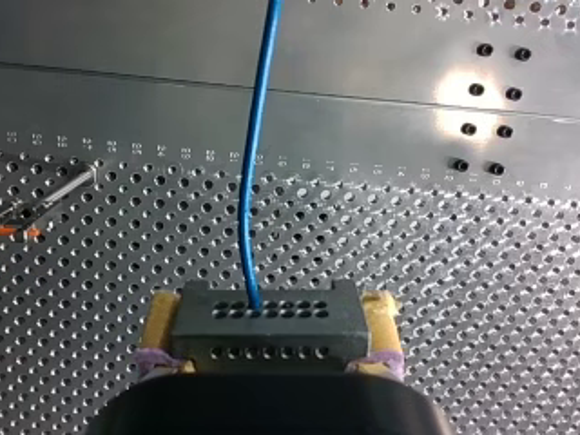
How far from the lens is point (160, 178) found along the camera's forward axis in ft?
1.485

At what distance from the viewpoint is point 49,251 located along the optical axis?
0.460 m

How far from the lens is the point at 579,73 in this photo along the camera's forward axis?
0.447 metres

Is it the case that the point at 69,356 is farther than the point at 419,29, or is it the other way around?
the point at 69,356

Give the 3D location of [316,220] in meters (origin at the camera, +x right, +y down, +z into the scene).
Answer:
(0.022, 0.002, 0.468)

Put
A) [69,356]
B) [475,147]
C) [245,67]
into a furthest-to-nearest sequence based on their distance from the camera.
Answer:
1. [69,356]
2. [475,147]
3. [245,67]

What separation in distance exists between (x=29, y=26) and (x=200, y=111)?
141mm

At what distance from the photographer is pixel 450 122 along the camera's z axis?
45.1 centimetres

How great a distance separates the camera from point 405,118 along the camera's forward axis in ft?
1.471

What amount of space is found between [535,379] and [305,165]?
0.303 metres

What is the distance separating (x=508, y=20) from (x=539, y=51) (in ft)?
0.116

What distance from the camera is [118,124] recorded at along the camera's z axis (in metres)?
0.434

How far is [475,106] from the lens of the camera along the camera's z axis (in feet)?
1.473

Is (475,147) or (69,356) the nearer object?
(475,147)

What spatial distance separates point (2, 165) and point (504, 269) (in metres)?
0.435

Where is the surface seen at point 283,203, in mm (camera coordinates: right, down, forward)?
(-5, -11, 462)

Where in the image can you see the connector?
(269, 334)

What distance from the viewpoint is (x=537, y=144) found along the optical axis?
461 mm
